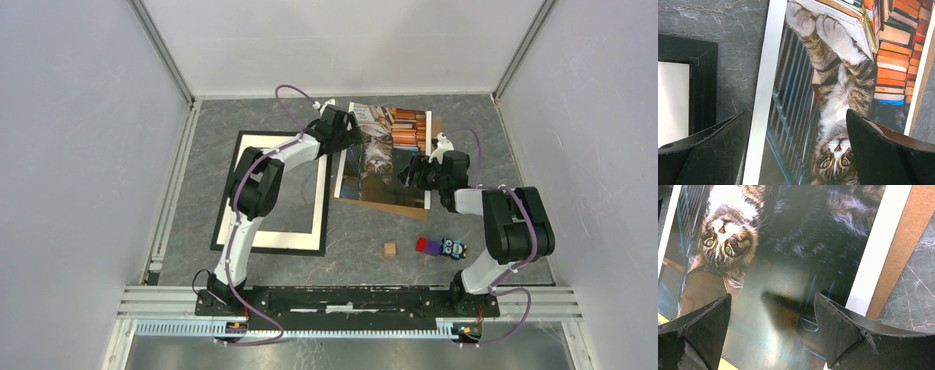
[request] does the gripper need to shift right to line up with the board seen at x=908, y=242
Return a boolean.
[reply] true
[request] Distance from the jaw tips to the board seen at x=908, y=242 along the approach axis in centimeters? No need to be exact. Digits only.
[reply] 2
